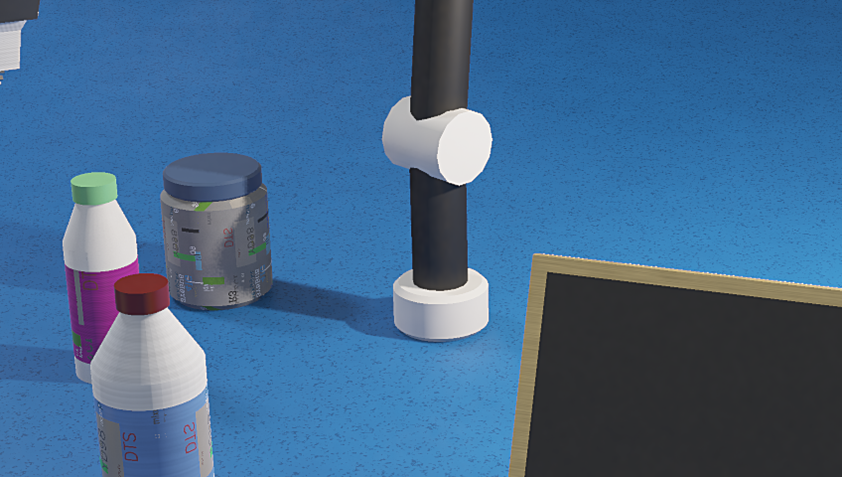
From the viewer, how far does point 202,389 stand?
3.353ft

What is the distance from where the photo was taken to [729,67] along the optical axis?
1.939m

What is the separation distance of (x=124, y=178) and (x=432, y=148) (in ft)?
1.622

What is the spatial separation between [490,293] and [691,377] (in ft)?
1.514

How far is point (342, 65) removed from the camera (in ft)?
6.518

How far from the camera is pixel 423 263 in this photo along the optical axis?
1.294m

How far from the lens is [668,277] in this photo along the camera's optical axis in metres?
0.933

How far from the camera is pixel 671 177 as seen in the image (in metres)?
1.615

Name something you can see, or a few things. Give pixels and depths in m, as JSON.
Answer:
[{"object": "jar", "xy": [215, 231], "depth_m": 1.334}]

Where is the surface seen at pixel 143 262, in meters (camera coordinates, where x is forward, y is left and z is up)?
(1.457, 0.223, -0.020)

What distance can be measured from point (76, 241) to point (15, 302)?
0.196m

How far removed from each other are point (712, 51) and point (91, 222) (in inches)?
38.35

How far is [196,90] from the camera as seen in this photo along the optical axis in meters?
1.909

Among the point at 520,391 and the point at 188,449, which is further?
the point at 188,449

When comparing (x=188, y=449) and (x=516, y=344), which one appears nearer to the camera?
(x=188, y=449)

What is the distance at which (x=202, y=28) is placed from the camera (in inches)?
84.76

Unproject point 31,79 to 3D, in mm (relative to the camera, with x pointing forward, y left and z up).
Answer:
(1965, 422, 172)

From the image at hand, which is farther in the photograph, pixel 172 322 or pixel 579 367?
pixel 172 322
